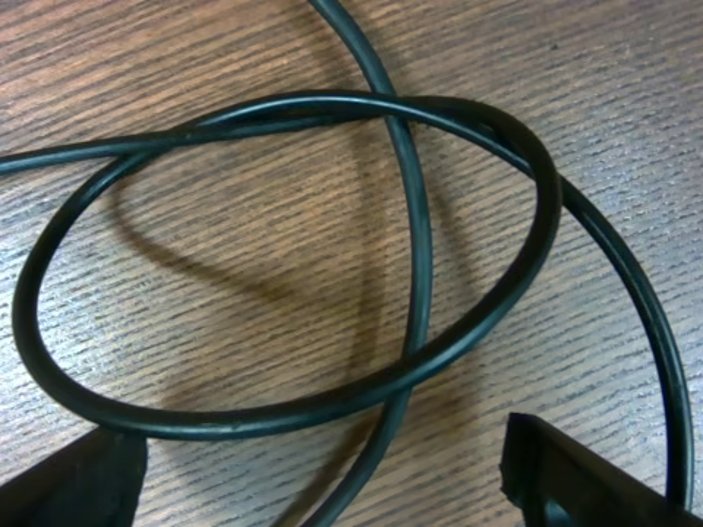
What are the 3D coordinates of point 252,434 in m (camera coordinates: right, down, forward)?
(-0.014, 0.023, 0.065)

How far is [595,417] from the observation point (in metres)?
0.111

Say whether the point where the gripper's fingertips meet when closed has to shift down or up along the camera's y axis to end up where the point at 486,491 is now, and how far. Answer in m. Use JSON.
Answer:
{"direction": "down", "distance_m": 0.018}

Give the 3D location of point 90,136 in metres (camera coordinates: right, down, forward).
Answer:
(-0.055, -0.026, 0.096)

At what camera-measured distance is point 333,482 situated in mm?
107

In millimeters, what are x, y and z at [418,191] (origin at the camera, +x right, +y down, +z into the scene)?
(14, -15, 99)

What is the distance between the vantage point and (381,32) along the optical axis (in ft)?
0.326

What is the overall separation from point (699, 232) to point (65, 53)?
0.468ft

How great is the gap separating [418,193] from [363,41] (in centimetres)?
3.3

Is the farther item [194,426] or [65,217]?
[65,217]

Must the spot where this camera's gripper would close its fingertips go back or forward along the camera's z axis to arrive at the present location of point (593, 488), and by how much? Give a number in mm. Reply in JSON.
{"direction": "back", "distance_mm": 25}

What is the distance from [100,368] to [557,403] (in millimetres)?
102

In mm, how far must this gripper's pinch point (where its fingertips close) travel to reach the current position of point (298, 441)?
15

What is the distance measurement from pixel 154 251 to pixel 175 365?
0.99 inches

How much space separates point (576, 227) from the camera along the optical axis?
0.351 feet

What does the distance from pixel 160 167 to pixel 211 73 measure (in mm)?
22

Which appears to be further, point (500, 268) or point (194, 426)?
point (500, 268)

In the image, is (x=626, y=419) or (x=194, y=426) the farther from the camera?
(x=626, y=419)

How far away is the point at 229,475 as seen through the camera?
10.5 cm

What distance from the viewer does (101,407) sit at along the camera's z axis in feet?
0.222

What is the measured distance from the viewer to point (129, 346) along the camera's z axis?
101 mm

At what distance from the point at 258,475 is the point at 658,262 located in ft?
0.335

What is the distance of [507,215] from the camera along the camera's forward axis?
105mm

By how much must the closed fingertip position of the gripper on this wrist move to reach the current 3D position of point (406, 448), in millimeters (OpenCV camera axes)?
(17, 7, 13)

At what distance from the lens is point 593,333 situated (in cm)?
10.9
